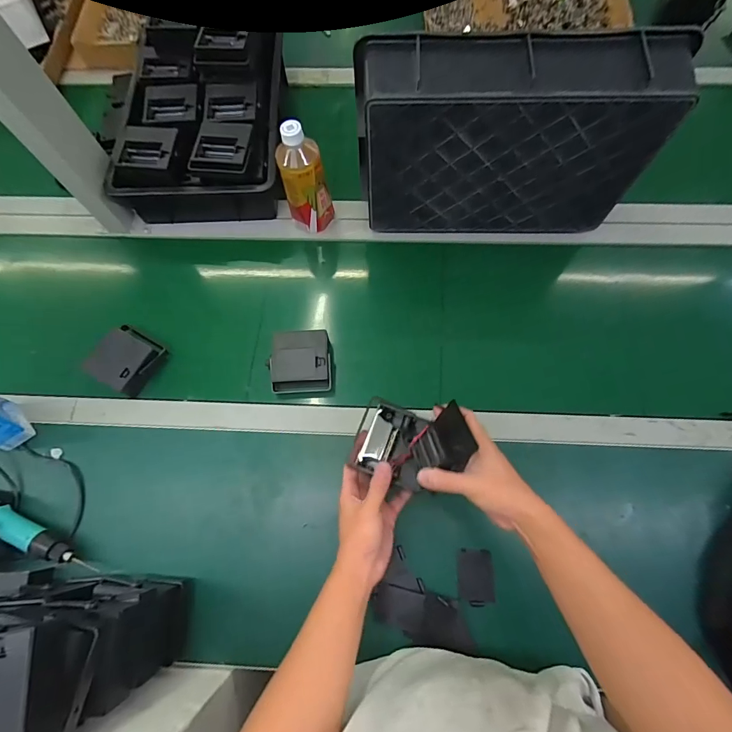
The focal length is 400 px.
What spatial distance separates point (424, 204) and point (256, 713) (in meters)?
0.65

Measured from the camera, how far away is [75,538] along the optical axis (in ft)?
1.83

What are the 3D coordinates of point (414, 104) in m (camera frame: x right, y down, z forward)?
(0.057, -0.308, 0.471)

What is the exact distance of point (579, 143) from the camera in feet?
1.70

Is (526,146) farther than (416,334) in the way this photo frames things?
No

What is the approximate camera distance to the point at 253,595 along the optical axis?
1.767 feet

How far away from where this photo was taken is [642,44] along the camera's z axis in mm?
461

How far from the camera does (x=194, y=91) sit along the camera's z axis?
0.68 m

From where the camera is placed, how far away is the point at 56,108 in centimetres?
56.5

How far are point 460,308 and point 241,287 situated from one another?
0.58 metres

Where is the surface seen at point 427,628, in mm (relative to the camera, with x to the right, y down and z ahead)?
(79, 336, 513)

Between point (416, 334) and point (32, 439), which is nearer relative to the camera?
point (32, 439)

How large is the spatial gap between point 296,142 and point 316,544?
56.7 centimetres

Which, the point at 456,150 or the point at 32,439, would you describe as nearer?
the point at 456,150

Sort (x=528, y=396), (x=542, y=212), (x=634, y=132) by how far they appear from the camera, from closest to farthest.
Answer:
(x=634, y=132), (x=542, y=212), (x=528, y=396)

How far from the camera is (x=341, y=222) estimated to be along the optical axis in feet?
2.43

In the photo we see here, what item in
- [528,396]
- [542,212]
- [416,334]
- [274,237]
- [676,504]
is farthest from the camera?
[416,334]

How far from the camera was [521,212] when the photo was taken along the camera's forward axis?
2.108 ft

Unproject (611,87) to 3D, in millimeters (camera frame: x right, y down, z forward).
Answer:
(278, -317, 454)

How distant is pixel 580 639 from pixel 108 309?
2.586 ft

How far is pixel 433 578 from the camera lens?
0.53m

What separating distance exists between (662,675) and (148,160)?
865 millimetres

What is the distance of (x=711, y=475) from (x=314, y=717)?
0.60 m
